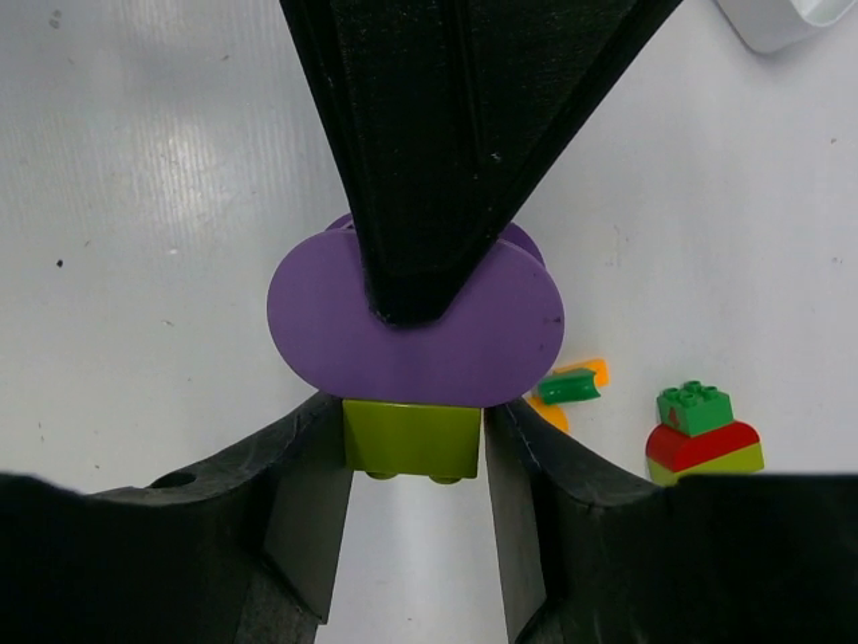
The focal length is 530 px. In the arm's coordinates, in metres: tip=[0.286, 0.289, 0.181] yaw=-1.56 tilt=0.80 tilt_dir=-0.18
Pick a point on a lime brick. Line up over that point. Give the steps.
Lime brick: at (412, 439)
Where the gripper would land: (420, 384)
Gap right in the picture ~ -0.006 m
Gap up in the picture ~ -0.006 m
Picture right, in the arm's axes = (cos(yaw), sin(yaw)) = (cos(-1.56), sin(-1.56)) = (0.011, -1.000)
Picture up, in the arm's axes = (-sin(yaw), cos(yaw)) = (1.000, 0.011)
Move = gap right * picture right + gap up * picture up = -0.006 * (0.011, -1.000) + (-0.006) * (1.000, 0.011) = (-0.006, 0.006) m
Goal = tip + move = (0.286, 0.289) + (-0.006, 0.006) = (0.280, 0.295) m
Distance to move = sqrt((-0.006)**2 + 0.006**2) = 0.008 m
Lined up already (within 0.02 m)? 0.008 < 0.02, so yes
